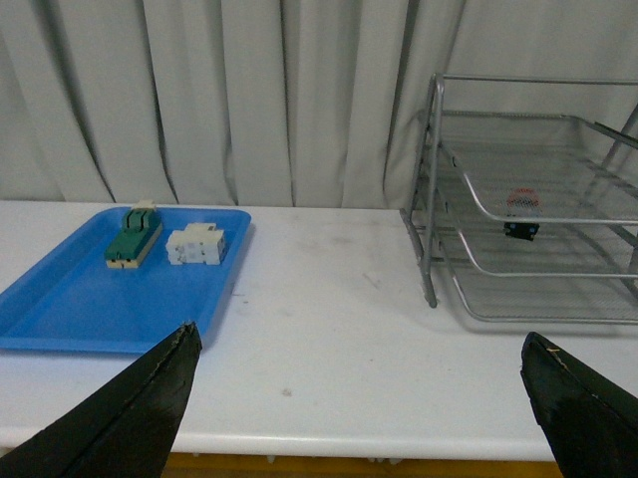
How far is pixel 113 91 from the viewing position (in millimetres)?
642

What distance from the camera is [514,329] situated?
0.482m

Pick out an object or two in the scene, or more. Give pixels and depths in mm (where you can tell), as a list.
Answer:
- green block (134, 240): 600 mm
- button (520, 211)

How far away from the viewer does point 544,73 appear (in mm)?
610

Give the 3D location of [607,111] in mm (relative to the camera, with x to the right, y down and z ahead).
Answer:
(463, -215, 631)

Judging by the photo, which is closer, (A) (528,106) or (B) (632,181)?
(B) (632,181)

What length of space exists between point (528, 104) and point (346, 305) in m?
0.440

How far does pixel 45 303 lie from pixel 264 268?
0.952ft

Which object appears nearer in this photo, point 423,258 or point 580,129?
point 423,258

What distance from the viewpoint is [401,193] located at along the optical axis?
734 mm

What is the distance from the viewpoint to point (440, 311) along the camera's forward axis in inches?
20.03

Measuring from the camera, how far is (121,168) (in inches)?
28.42

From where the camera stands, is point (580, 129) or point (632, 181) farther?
point (580, 129)

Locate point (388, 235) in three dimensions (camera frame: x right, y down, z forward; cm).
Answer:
(12.0, -1.6, 68.7)

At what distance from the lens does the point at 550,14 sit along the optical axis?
1.850 feet

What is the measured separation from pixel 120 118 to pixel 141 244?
0.767ft

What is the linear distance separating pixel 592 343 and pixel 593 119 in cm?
38.2

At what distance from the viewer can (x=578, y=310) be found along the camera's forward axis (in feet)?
1.678
